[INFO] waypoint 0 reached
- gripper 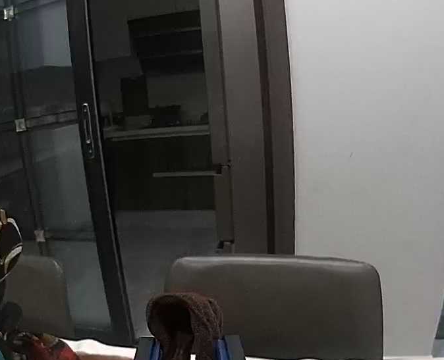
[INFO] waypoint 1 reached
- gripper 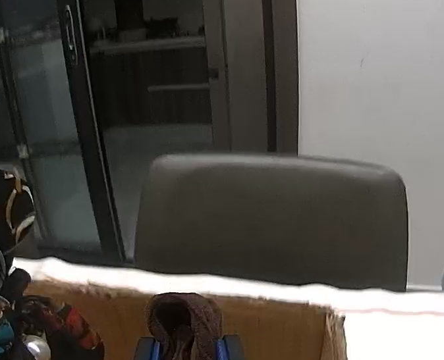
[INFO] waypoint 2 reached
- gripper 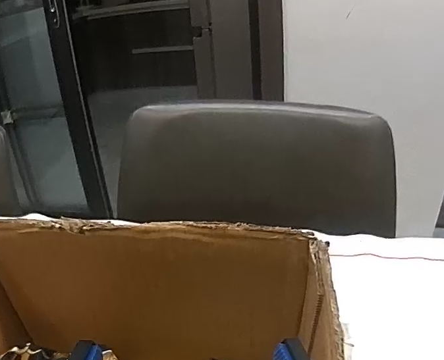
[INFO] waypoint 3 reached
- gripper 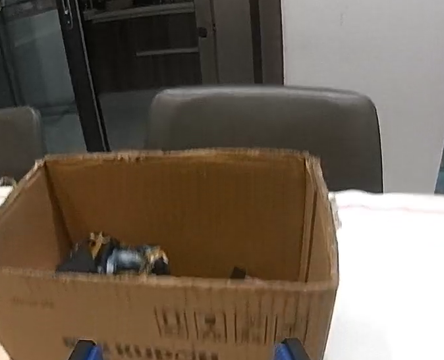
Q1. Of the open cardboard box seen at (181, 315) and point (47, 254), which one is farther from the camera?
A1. point (47, 254)

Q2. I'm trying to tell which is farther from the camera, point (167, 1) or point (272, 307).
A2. point (167, 1)

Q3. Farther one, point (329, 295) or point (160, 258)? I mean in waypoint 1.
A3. point (160, 258)

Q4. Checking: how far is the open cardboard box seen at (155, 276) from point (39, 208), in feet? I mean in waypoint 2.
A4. around 5.6 ft

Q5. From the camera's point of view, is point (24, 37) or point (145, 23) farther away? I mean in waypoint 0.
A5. point (145, 23)

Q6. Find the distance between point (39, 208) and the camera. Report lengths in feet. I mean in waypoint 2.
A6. around 5.8 ft

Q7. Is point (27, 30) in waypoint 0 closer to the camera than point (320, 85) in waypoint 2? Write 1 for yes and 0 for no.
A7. 0

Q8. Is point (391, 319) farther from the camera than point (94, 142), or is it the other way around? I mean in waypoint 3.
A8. point (94, 142)

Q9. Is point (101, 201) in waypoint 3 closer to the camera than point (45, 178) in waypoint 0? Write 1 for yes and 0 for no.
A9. 1

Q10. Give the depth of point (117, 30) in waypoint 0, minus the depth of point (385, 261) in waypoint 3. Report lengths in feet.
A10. 9.7 ft

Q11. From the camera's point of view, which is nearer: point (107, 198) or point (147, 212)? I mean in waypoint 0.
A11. point (107, 198)

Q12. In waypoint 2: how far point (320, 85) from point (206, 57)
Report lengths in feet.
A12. around 1.5 ft

